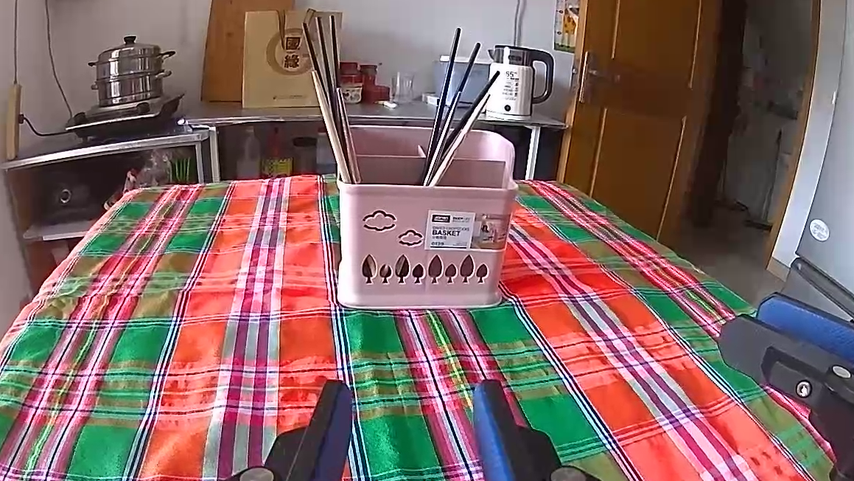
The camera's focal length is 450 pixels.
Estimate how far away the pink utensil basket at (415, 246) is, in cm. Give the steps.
Real span ≈ 13.8 cm
Opposite edges: (340, 217), (510, 217)
Apparent span = 510 - 340 = 170 px
Distance = focal length * real span / apparent span = 450 * 13.8 / 170 = 36.5 cm
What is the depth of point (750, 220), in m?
3.075
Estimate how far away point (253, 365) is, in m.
0.304
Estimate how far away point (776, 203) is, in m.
3.005
